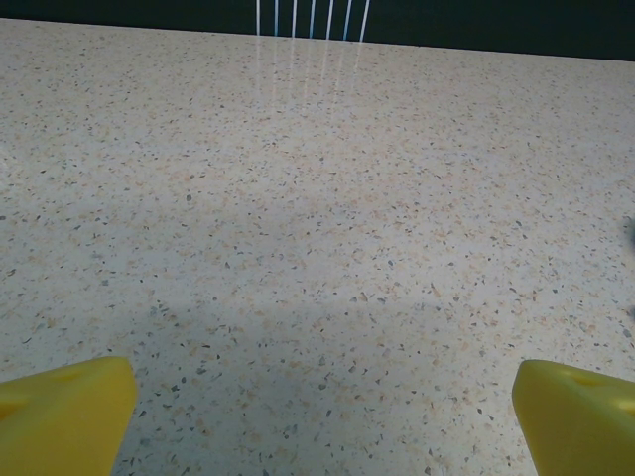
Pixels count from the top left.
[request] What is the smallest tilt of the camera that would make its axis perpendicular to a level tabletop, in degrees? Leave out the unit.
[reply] 41
